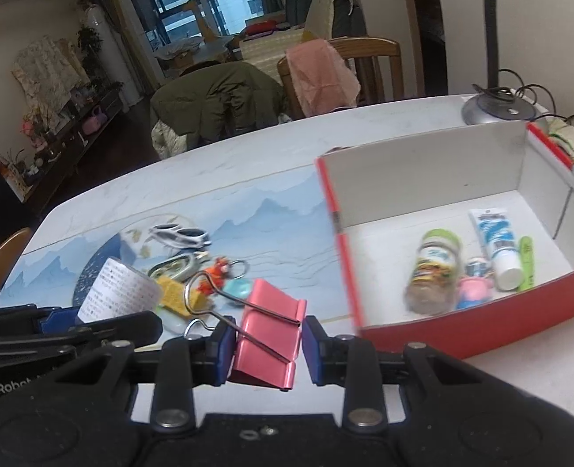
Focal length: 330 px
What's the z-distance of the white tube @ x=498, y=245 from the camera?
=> 30.4 centimeters
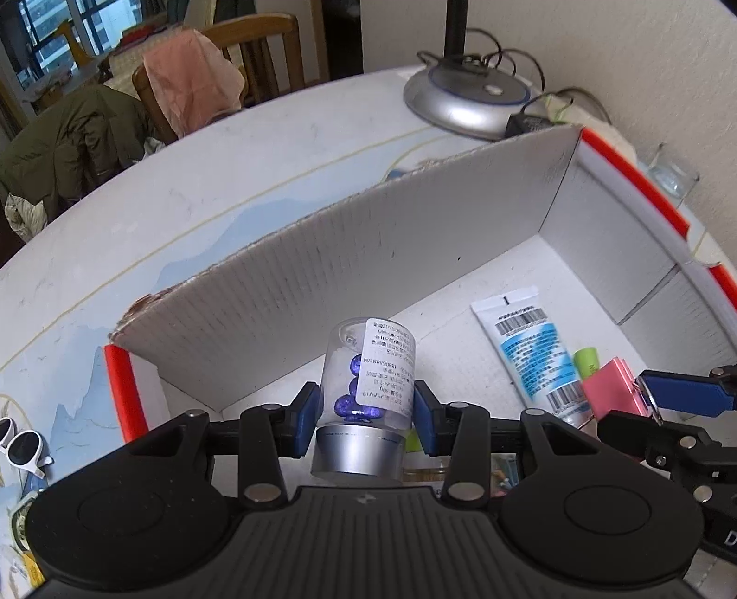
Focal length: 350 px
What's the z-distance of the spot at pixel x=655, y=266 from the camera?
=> 16.7 centimeters
